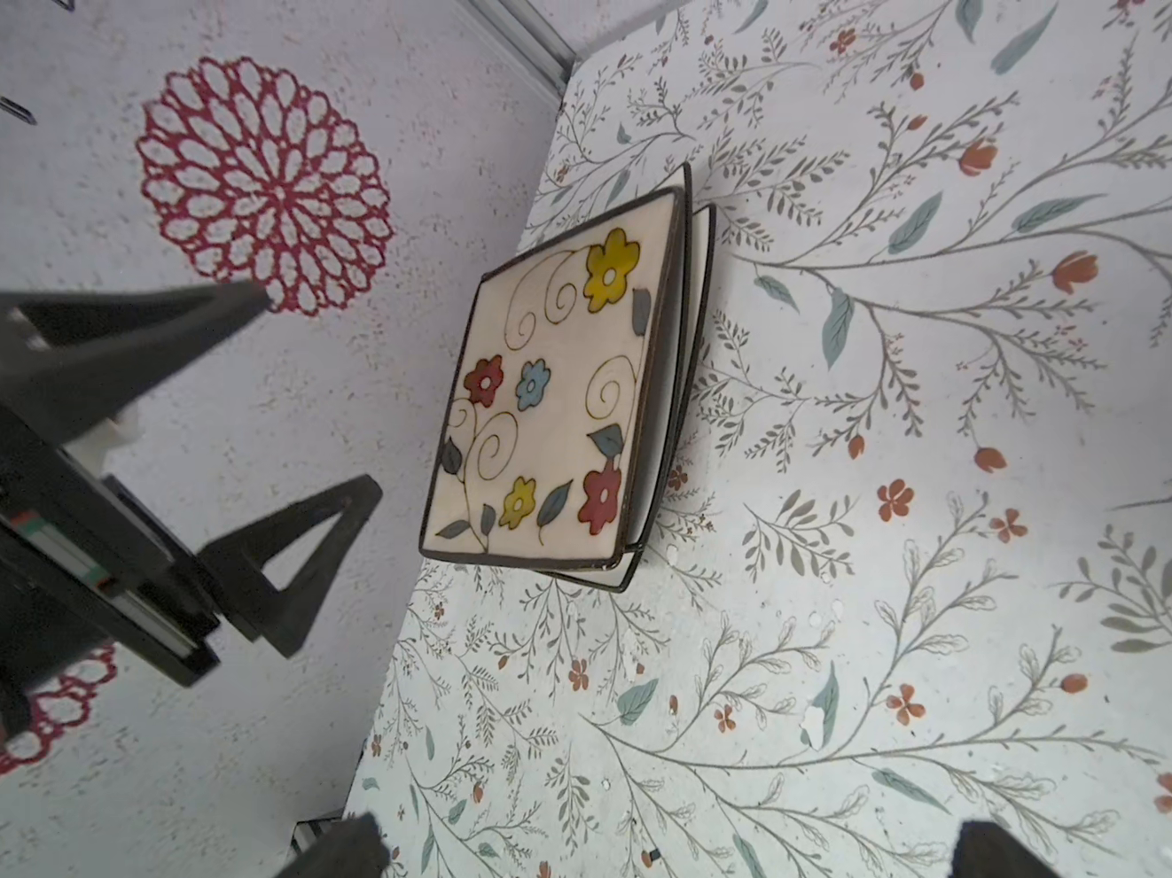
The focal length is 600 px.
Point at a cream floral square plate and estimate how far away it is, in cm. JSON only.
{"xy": [550, 433], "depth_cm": 37.7}
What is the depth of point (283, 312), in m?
0.486
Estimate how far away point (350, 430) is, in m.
0.537
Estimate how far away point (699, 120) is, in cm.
40.6
